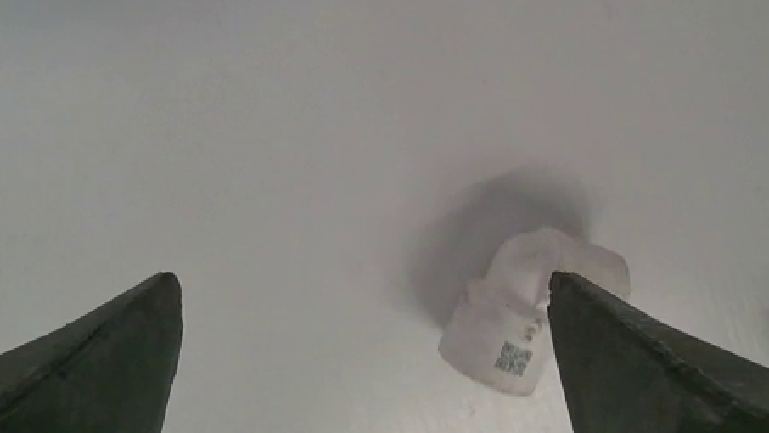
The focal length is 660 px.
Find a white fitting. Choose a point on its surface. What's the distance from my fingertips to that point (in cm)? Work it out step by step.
Where the fingertips would meet: at (363, 291), depth ≈ 14.9 cm
White fitting: at (498, 342), depth ≈ 22.2 cm
Ahead = object depth − fingertip depth = 22.2 − 14.9 = 7.3 cm
Right of the fingertips ≈ 4.4 cm
Down from the fingertips ≈ 2.6 cm
Total distance = √(ahead² + right² + down²) = √(7.3² + 4.4² + 2.6²) = 8.9 cm
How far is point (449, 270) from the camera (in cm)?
25.0
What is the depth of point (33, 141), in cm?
22.3
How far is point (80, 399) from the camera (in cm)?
9.7
